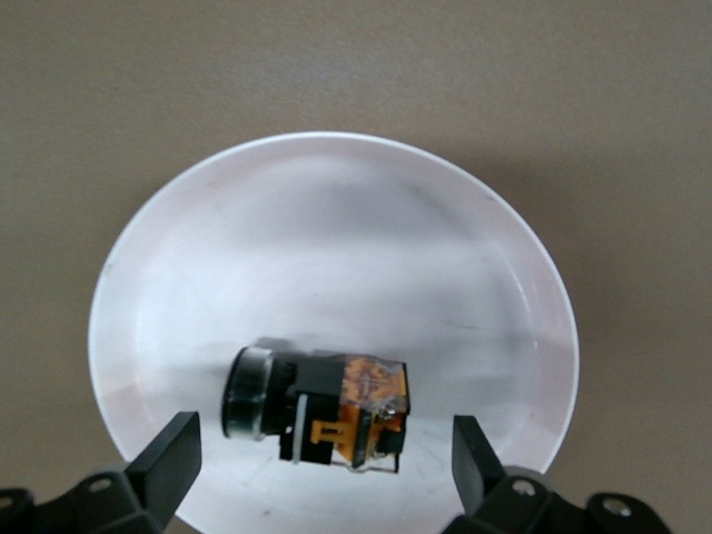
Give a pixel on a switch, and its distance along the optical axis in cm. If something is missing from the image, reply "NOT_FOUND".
<335, 411>, 15.1cm
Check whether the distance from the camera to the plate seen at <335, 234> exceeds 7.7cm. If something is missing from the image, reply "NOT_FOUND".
Yes.
